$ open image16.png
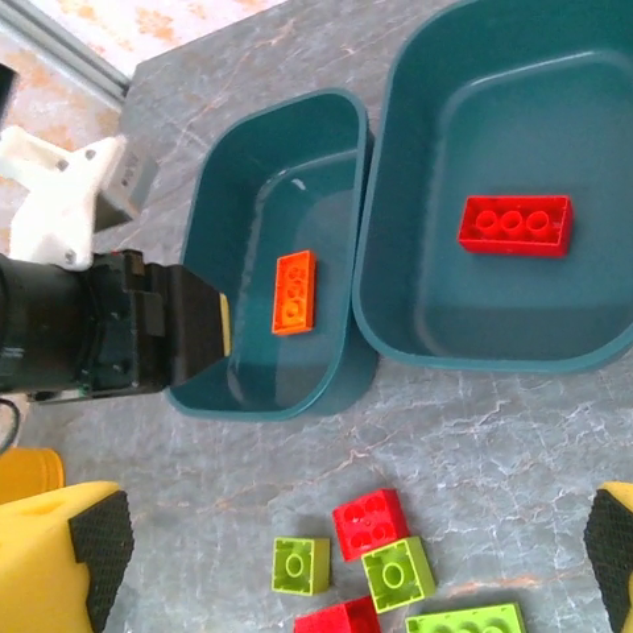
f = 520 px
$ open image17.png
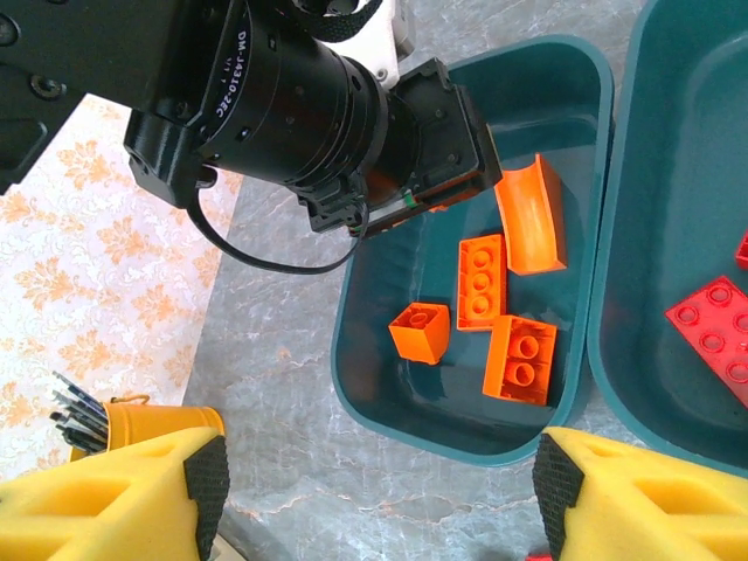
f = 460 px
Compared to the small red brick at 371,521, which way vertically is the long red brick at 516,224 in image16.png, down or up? up
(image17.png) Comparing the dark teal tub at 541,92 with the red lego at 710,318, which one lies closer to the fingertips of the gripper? red lego
